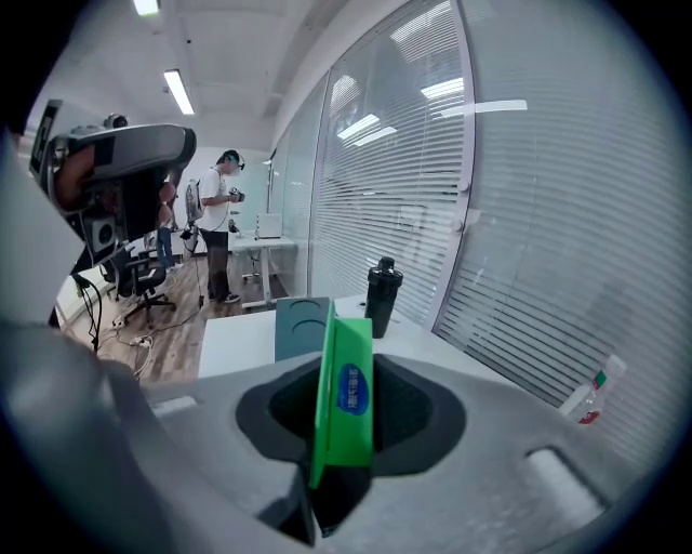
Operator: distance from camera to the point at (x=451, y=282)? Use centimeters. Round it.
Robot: ~42 centimeters
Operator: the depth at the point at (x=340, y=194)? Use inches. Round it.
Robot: ~35 inches
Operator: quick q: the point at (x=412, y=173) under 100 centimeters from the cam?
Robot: yes
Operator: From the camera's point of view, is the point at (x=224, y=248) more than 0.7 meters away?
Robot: yes
